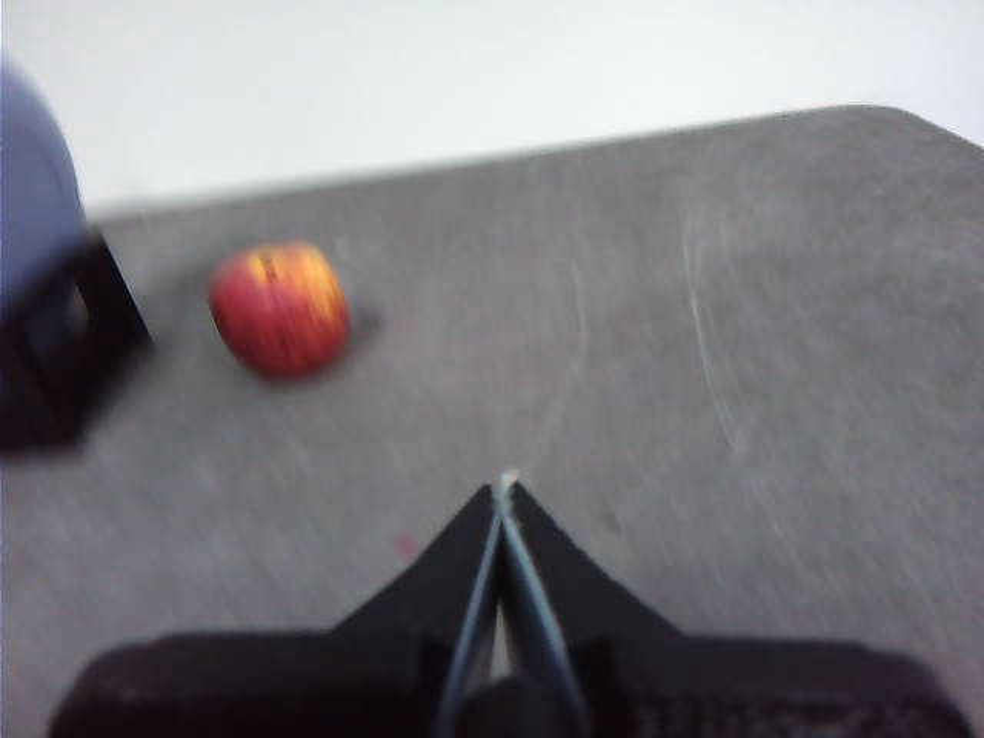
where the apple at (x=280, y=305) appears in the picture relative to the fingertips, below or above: above
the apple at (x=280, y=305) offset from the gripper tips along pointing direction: 25.9 cm
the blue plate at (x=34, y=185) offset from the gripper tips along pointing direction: 28.8 cm
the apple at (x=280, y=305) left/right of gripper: left
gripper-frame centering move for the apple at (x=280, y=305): left: 12.4 cm; down: 3.6 cm
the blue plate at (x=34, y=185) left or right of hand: left
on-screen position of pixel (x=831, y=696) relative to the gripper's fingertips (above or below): below
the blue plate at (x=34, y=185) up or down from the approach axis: up
